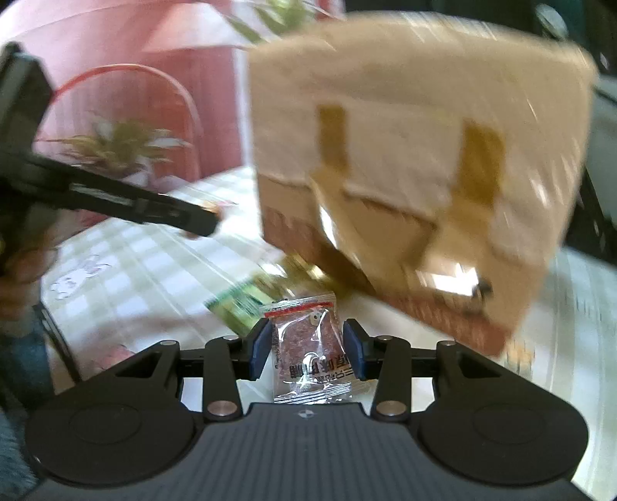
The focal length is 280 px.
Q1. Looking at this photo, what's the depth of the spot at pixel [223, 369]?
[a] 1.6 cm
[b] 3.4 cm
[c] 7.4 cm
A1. c

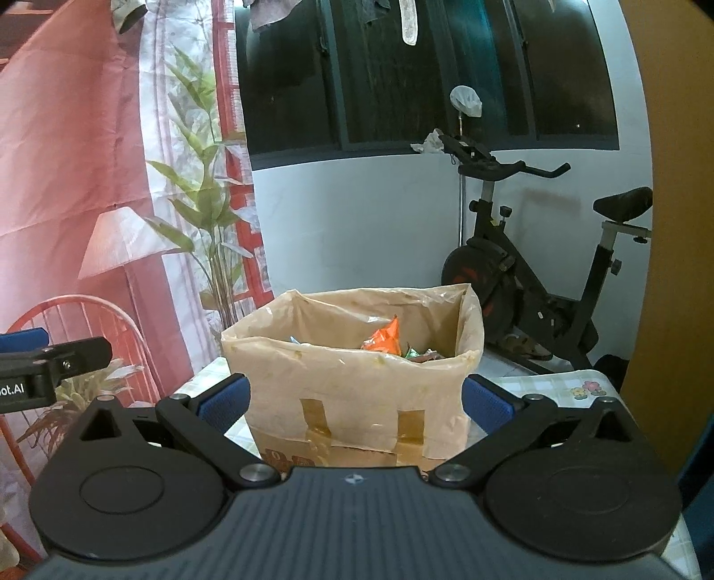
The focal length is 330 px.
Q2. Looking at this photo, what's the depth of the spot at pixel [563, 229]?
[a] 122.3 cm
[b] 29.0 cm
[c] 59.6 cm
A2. a

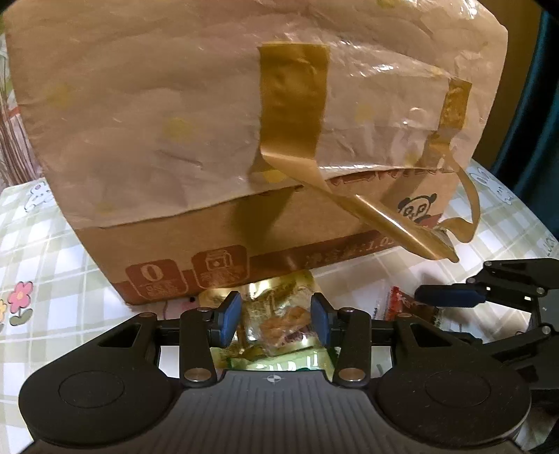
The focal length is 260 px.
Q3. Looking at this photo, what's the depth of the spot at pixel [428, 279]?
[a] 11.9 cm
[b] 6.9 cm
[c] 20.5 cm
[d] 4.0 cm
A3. c

